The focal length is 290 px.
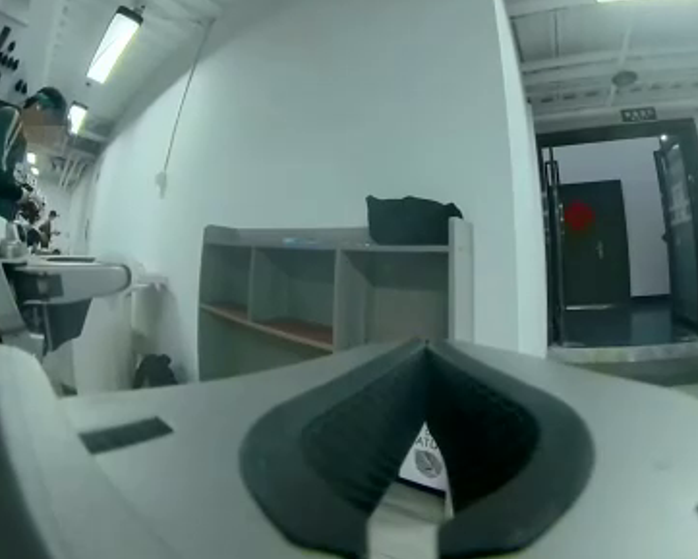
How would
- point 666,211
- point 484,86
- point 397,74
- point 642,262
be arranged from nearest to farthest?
point 484,86 → point 397,74 → point 666,211 → point 642,262

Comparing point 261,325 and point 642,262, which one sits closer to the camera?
point 261,325

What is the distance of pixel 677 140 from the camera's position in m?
1.55

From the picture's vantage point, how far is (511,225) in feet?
1.72

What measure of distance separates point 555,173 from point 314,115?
3.27m

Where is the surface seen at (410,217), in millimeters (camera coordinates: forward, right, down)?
(587, 126, -126)

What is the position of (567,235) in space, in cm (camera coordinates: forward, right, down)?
(294.9, 269.1, -41.4)

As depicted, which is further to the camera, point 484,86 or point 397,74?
point 397,74

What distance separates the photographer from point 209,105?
53.32 inches

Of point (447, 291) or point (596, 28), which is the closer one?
point (447, 291)

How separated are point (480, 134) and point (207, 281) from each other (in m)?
0.98

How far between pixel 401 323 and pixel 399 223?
0.24m

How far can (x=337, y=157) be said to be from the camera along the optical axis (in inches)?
31.46

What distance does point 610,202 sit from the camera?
100.44 inches

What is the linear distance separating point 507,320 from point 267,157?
0.93 meters

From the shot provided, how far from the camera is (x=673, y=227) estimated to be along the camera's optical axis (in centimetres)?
197.5

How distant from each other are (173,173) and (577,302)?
13.543ft

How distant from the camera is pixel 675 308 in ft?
6.97

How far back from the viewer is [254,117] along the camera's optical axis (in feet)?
3.52

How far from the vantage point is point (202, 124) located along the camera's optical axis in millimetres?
1384

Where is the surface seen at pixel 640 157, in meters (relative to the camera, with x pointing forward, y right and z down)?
(2.180, 3.538, -1.271)

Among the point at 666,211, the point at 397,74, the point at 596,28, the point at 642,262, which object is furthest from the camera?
the point at 642,262

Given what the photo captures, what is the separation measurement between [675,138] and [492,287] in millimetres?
3500
